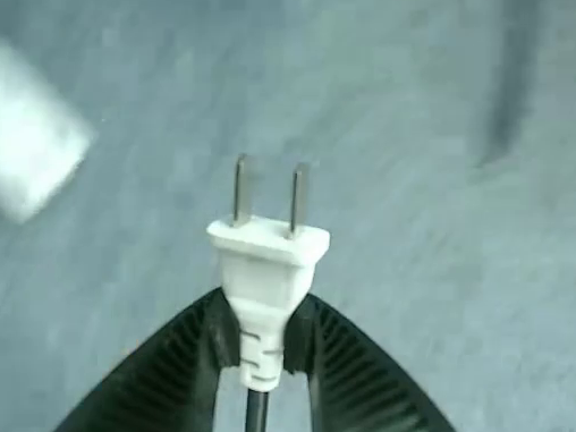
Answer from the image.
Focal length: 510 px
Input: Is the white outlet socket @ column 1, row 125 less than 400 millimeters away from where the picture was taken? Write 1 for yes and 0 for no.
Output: 1
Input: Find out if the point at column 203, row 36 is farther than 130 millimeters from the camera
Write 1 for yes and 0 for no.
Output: 1
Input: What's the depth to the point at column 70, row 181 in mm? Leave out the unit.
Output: 209
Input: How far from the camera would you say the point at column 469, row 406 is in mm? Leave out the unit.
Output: 257
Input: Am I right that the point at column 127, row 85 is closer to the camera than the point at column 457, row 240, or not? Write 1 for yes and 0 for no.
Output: 1
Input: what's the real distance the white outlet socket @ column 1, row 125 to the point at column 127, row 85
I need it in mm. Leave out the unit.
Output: 50
